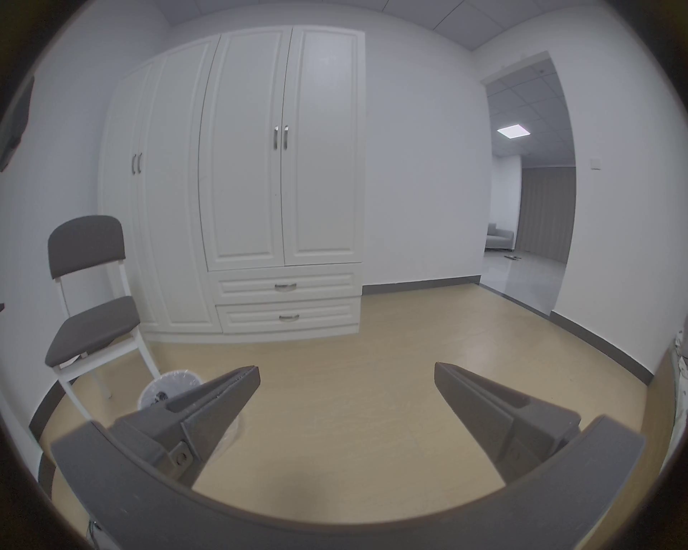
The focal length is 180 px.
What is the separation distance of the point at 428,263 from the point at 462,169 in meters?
1.007

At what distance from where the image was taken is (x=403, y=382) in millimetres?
739

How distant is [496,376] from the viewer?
27.08 inches

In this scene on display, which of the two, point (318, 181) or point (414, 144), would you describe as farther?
point (414, 144)

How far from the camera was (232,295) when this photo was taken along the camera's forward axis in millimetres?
862

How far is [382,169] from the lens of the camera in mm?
1359

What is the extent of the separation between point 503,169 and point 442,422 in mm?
6222

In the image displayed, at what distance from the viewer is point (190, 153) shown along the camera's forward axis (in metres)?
0.607

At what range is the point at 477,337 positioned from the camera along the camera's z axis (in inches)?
39.59

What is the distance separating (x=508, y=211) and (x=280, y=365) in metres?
6.246

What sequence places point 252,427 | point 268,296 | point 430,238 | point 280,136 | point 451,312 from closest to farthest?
point 252,427
point 280,136
point 268,296
point 451,312
point 430,238

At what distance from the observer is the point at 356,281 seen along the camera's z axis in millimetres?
985

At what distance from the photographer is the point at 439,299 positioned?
1.552m

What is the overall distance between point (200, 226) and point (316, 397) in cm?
92.5

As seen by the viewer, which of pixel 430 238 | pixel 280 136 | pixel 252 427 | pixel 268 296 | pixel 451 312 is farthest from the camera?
pixel 430 238

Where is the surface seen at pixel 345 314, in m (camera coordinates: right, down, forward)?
(0.004, 0.222, 1.038)

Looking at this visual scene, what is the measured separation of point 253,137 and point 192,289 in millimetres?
806

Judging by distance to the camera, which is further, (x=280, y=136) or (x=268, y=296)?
(x=268, y=296)

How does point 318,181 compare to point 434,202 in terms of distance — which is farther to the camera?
point 434,202

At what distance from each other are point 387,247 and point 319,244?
0.851 meters

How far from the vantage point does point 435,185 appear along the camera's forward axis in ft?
4.869

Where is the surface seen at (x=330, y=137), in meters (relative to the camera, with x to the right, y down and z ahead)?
(-0.063, -0.637, 0.736)

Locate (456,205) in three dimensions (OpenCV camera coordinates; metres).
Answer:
(1.095, -0.683, 1.593)
